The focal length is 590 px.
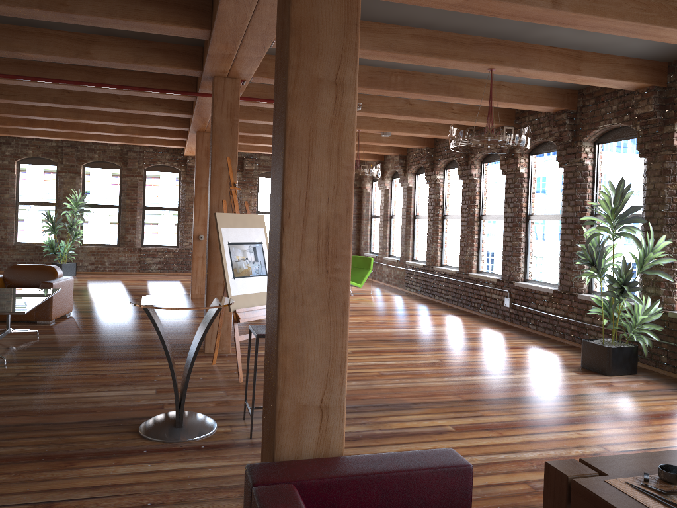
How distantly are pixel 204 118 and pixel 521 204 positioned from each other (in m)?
5.16

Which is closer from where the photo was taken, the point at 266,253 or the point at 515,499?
the point at 515,499

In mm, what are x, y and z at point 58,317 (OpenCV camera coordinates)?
(-3882, 1251, 8119)

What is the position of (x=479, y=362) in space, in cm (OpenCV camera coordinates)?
(159, 152, 660)

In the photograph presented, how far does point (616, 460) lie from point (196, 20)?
4437 millimetres

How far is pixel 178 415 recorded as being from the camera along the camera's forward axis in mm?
4012

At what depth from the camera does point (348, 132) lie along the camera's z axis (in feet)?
7.67

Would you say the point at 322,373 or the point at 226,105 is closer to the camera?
the point at 322,373

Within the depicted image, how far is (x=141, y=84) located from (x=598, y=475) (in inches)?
277

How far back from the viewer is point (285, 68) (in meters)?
2.29

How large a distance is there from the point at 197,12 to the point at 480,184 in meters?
6.79

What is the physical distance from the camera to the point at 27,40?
597 centimetres

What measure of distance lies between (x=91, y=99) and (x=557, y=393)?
7550 millimetres

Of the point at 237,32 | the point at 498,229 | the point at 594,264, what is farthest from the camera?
the point at 498,229

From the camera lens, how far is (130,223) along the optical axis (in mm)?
15004

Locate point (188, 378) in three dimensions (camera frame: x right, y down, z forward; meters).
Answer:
(-1.03, 1.04, 4.03)

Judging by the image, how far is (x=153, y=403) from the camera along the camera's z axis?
15.5ft

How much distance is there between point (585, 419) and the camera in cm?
472

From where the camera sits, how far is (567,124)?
7.78 metres

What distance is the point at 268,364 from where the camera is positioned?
2438 mm

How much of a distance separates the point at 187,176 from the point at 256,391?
11.0 metres

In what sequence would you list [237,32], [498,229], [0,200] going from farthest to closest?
1. [0,200]
2. [498,229]
3. [237,32]

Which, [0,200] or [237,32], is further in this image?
[0,200]
